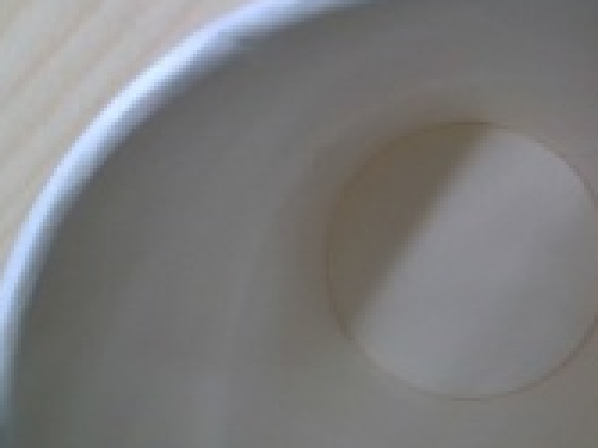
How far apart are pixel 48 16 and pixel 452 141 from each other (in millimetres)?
109

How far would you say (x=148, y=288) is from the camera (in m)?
0.081

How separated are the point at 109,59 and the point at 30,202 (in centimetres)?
4.0

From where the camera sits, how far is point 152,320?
83 millimetres

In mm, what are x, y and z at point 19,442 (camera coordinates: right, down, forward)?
(-24, 19, 69)

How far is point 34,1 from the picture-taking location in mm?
194

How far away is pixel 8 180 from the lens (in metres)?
0.196

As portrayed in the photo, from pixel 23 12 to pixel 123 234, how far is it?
14.3 centimetres

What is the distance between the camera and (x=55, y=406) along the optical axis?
72mm

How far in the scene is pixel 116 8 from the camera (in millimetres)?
191

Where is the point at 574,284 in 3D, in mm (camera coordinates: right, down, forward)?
(51, 11, 139)

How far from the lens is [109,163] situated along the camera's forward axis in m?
0.062

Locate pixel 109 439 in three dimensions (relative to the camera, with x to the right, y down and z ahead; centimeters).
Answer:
(-1.9, 2.2, 7.9)

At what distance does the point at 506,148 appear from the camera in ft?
0.445

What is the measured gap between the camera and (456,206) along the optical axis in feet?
0.472
